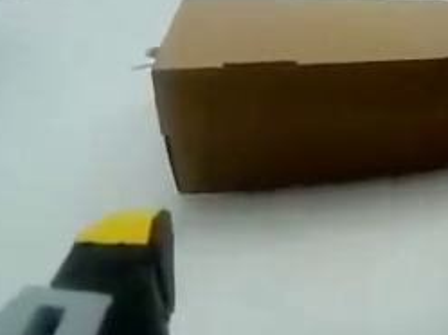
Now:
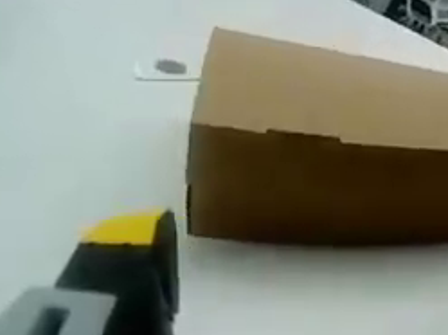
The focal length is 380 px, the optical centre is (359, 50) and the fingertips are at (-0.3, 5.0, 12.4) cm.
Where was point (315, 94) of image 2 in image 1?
[279, 31]
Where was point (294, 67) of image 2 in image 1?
[260, 13]
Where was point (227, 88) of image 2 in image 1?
[191, 39]
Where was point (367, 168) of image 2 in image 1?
[338, 91]
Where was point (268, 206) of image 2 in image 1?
[247, 147]
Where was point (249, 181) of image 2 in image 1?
[221, 121]
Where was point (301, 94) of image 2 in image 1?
[264, 33]
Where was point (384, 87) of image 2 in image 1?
[353, 16]
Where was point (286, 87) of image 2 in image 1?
[250, 29]
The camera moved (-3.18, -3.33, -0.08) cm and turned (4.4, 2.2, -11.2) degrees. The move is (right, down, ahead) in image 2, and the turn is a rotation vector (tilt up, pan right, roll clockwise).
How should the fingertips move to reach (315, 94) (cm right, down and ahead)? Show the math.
Same point in image 1: (279, 31)
Lens distortion: small
Corrected for the turn = (279, 31) rotated by (-4.4, -2.2, 11.2) degrees = (266, 43)
Disparity in y = 43 − 94 = -51 px
Pixels from centre = 43 − 50 = -7 px
Depth = (focal length × move down − pixels from centre × move ahead) / disparity = (380 × (-3.33) − (-7) × (-0.08)) / (-51) = (-1265.4 − 0.56) / (-51) = -1265.96 / (-51) = 24.8 cm
Right of the camera = (x − centre x) × depth / focal length = (315 − 359) × 24.8 / 380 = -2.9 cm
Down from the camera = (y − centre y) × depth / focal length = (94 − 50) × 24.8 / 380 = 2.9 cm
Offset = (right, down, depth) − fingertips = (-2.9, 2.9, 24.8) − (-0.3, 5.0, 12.4) = (-2.6, -2.1, 12.4) cm
Between the fingers? no
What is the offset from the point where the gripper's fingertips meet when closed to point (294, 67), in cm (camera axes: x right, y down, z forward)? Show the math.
Same point in image 1: (260, 13)
Lens distortion: small
Corrected for the turn = (260, 13) rotated by (-4.4, -2.2, 11.2) degrees = (251, 22)
Disparity in y = 22 − 67 = -45 px
Pixels from centre = 22 − 50 = -28 px
Depth = (focal length × move down − pixels from centre × move ahead) / disparity = (380 × (-3.33) − (-28) × (-0.08)) / (-45) = (-1265.4 − 2.24) / (-45) = -1267.64 / (-45) = 28.2 cm
Right of the camera = (x − centre x) × depth / focal length = (294 − 359) × 28.2 / 380 = -4.8 cm
Down from the camera = (y − centre y) × depth / focal length = (67 − 50) × 28.2 / 380 = 1.3 cm
Offset = (right, down, depth) − fingertips = (-4.8, 1.3, 28.2) − (-0.3, 5.0, 12.4) = (-4.5, -3.7, 15.8) cm
Between the fingers? no
